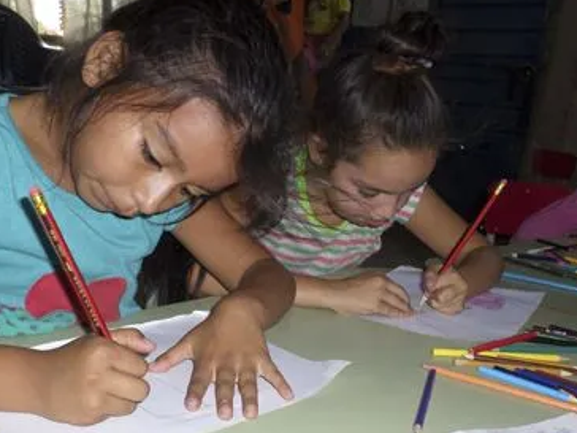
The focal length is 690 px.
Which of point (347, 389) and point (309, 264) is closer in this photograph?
point (347, 389)

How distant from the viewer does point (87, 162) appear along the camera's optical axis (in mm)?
706

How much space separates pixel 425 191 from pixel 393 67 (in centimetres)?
30

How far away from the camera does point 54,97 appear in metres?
0.79

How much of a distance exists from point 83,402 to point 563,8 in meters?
3.84

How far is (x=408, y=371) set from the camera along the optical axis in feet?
2.33

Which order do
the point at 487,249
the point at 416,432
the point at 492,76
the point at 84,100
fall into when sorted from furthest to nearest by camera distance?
the point at 492,76, the point at 487,249, the point at 84,100, the point at 416,432

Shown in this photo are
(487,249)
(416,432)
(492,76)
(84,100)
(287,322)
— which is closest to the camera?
(416,432)

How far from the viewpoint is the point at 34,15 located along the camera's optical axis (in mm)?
3259

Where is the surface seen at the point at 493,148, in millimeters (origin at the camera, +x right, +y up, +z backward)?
(1156, 384, -3878)

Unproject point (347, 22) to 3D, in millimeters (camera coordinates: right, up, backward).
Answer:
(345, 1121, -4011)

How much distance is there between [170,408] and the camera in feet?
1.93

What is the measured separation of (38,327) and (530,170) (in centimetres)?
352

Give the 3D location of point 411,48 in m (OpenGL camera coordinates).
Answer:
(0.20, 0.27, -1.12)

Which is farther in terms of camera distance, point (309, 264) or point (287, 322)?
point (309, 264)

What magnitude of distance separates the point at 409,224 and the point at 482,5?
112 inches

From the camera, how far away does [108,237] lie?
3.01 feet

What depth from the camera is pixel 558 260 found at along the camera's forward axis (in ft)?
4.28

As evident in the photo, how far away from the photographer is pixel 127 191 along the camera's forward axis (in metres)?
0.69

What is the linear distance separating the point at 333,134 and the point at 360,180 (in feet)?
0.28

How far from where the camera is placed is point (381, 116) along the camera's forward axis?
3.42 ft

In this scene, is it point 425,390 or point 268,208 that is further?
point 268,208

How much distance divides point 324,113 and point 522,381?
1.82 ft
